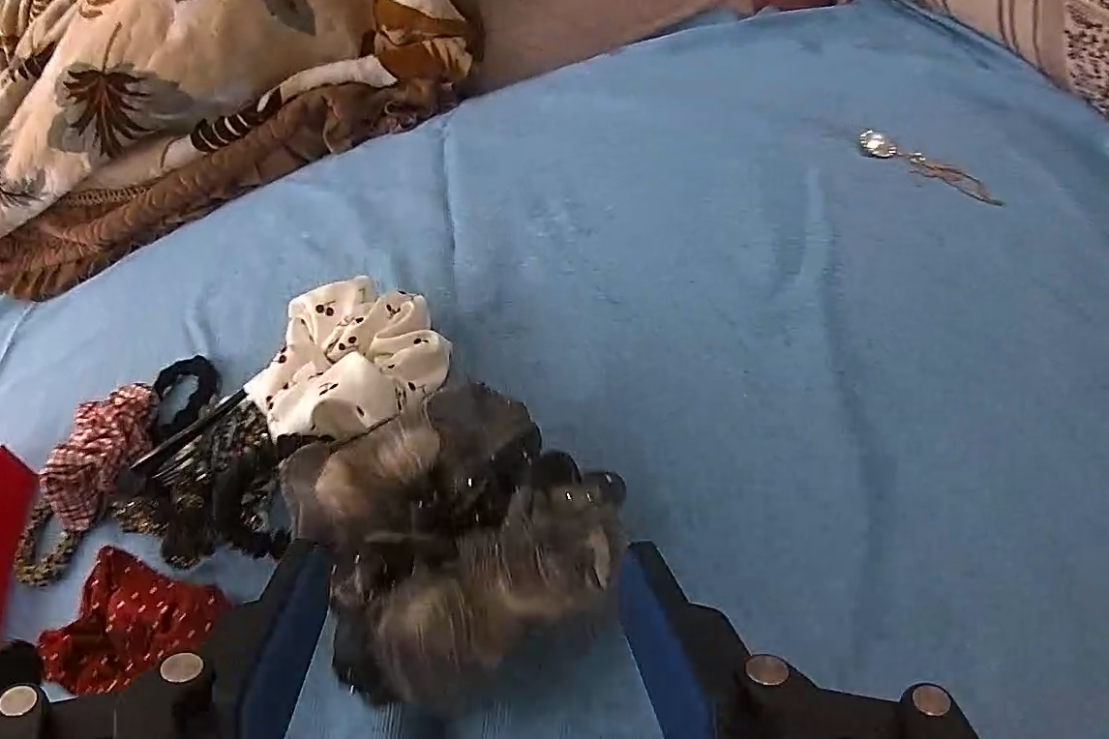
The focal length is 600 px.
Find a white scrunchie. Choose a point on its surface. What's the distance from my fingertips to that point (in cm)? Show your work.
Where the fingertips would meet: at (476, 559), depth ≈ 12.9 cm
White scrunchie: at (348, 370), depth ≈ 20.0 cm
Ahead = object depth - fingertip depth = 20.0 - 12.9 = 7.1 cm
Right of the fingertips ≈ -4.3 cm
Down from the fingertips ≈ -4.5 cm
Total distance = sqrt(ahead^2 + right^2 + down^2) = sqrt(7.1^2 + (-4.3)^2 + (-4.5)^2) = 9.4 cm
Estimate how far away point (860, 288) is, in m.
0.20
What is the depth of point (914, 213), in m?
0.21
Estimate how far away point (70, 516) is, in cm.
23.9
